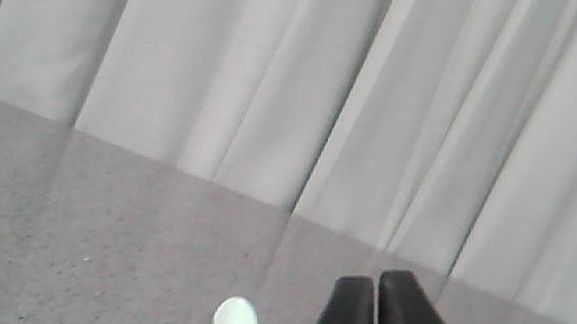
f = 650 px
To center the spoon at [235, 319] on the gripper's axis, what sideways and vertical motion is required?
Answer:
left 9 cm and down 21 cm
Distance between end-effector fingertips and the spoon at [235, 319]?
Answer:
38 cm
